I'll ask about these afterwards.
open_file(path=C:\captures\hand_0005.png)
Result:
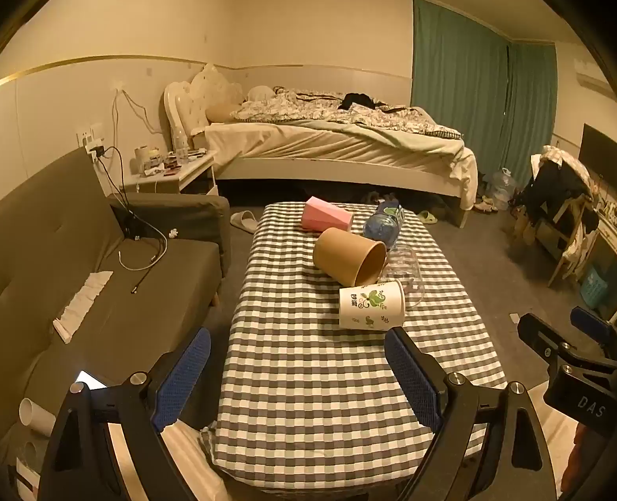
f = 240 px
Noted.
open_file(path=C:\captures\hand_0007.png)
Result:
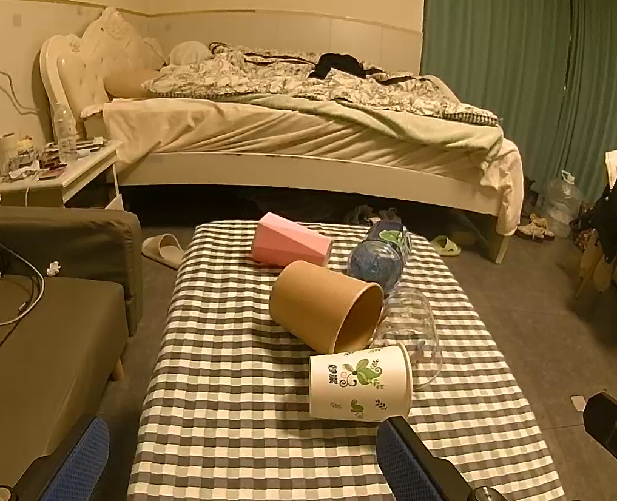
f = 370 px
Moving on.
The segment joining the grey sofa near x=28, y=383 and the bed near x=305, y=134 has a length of 126.4 cm.
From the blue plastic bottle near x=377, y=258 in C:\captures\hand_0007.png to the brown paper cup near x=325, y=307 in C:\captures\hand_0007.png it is 15.5 cm.
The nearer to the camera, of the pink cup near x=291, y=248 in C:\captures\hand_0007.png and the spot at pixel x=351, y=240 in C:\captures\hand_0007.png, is the pink cup near x=291, y=248 in C:\captures\hand_0007.png.
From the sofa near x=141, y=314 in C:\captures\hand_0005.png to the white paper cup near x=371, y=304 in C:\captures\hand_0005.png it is 60.0 cm.
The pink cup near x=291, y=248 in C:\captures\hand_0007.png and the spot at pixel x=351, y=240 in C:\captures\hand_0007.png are 15.0 cm apart.
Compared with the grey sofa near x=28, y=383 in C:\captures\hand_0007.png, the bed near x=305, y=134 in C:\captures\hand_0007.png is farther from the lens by 95.3 cm.
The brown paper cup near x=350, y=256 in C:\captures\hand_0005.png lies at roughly 33.3 cm from the camera.
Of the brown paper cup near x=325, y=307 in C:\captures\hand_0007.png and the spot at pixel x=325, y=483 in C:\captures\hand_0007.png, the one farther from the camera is the brown paper cup near x=325, y=307 in C:\captures\hand_0007.png.
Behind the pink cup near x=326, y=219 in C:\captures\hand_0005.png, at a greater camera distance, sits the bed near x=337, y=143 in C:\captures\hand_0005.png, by 88.0 cm.
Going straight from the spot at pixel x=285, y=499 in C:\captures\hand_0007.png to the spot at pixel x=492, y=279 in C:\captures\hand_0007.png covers 165.0 cm.
